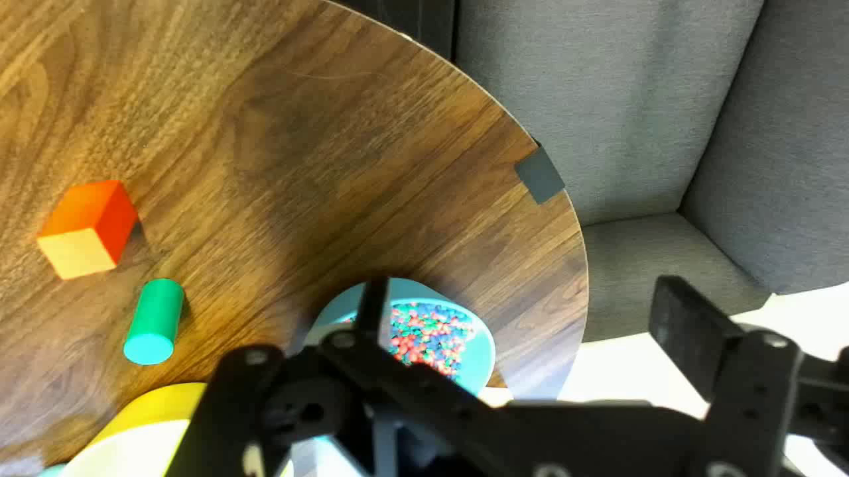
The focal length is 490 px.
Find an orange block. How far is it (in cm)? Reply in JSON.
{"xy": [83, 236], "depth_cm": 27.2}
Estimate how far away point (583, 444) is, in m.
0.085
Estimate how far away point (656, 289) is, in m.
0.154
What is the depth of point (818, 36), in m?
1.040
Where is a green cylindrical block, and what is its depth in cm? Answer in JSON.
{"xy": [148, 345], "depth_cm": 32.5}
